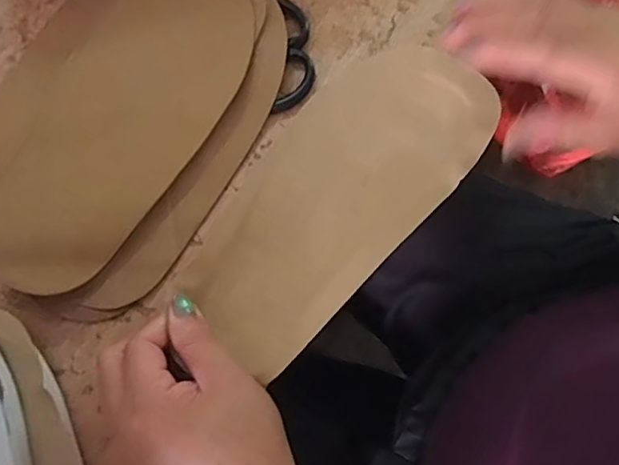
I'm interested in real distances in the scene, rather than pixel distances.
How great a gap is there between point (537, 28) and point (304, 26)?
0.571 feet

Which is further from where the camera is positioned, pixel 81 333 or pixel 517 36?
pixel 81 333

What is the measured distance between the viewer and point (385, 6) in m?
0.400

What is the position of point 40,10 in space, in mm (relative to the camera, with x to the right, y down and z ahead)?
(-193, -161, 426)

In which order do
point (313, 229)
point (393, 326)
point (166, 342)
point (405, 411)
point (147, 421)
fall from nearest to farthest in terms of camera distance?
point (147, 421) → point (166, 342) → point (313, 229) → point (405, 411) → point (393, 326)

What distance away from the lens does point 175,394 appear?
0.284 metres

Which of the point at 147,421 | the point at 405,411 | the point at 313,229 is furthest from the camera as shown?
the point at 405,411

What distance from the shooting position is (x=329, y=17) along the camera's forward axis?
404 millimetres

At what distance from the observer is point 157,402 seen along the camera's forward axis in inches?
11.00

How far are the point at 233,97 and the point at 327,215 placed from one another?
10.6cm

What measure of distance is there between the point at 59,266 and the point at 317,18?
24.3 cm

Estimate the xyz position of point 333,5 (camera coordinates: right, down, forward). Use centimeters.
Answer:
(1.8, -16.4, 40.6)

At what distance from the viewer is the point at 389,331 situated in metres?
0.535

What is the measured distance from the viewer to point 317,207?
34.8 cm

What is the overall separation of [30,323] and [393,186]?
0.819 feet

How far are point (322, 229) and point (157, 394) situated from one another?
0.440 ft

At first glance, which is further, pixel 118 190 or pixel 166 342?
pixel 118 190

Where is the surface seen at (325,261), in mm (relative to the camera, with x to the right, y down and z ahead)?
(11, 18, 338)

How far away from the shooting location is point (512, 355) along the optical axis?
0.358 m

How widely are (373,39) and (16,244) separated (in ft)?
0.896

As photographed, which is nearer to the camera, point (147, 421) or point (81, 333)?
point (147, 421)

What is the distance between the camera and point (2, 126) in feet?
1.295

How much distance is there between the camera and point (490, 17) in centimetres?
29.8
